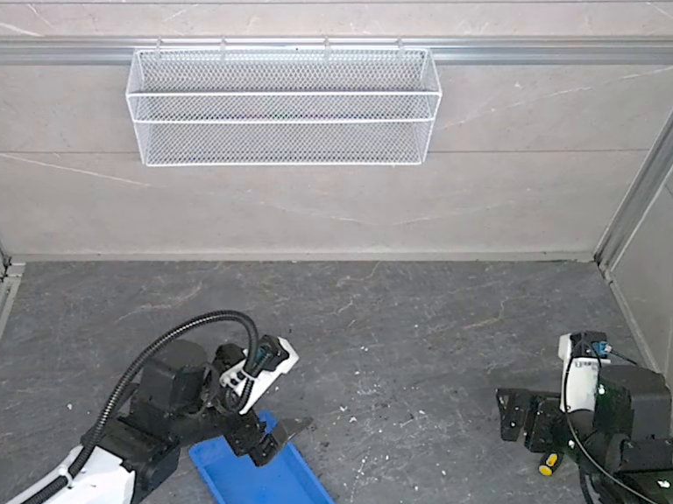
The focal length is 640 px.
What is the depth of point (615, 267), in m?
1.272
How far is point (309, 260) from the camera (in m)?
1.241
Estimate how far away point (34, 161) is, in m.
1.102
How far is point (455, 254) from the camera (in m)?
1.262
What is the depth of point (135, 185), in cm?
114.3
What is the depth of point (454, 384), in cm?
105.9
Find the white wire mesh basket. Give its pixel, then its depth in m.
(179, 117), 0.959 m
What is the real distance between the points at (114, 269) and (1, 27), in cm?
45.2
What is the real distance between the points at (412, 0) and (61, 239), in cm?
75.7
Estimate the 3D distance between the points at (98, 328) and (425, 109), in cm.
65.2
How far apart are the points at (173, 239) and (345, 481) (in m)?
0.584
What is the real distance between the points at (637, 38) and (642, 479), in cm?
69.6
